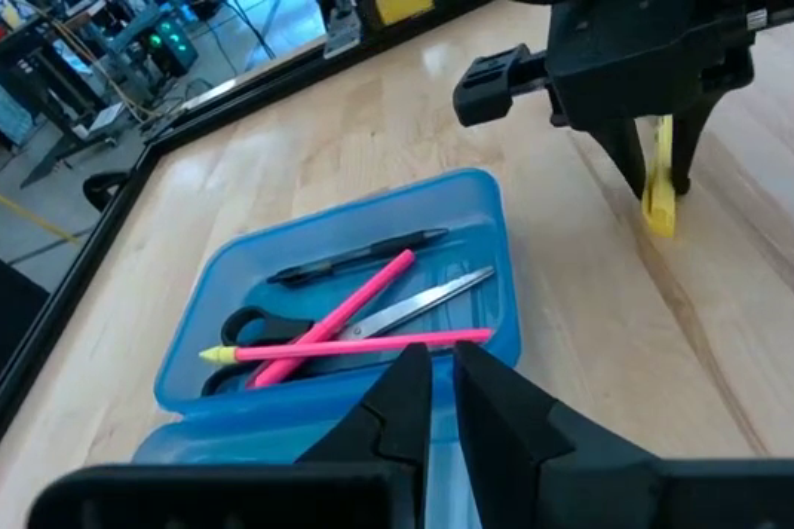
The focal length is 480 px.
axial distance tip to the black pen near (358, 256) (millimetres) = 222
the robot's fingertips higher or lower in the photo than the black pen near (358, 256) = lower
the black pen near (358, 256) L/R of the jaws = left
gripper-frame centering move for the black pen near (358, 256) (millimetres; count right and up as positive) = -34, -48
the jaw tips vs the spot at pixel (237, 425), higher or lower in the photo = higher
